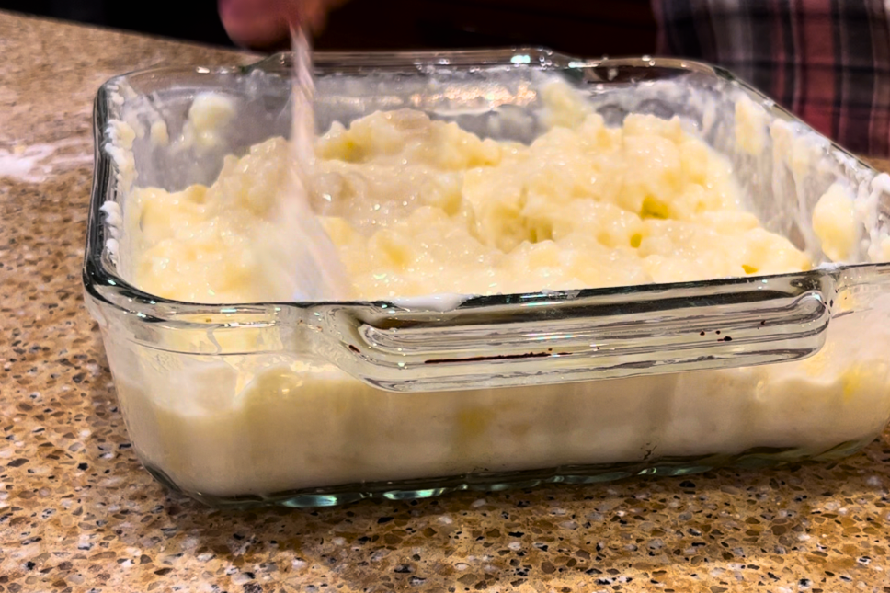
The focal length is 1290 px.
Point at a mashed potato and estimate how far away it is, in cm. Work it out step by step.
Position in the image: (468, 211)
Endpoints: (132, 225), (785, 239)
Span in pixels = √((785 - 132)² + (239 - 225)²) = 653 px
True span ≈ 19.2 cm
Distance = focal length × true span / span in pixels = 1290 × 19.2 / 653 = 37.9 cm
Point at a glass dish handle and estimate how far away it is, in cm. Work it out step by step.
Position in the image: (587, 336)
Endpoints: (337, 355), (830, 314)
Span in pixels = √((830 - 337)² + (355 - 314)²) = 495 px
True span ≈ 11.1 cm
Distance = focal length × true span / span in pixels = 1290 × 11.1 / 495 = 28.9 cm
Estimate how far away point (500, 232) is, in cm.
38.7
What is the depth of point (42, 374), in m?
0.354
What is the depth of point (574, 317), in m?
0.288
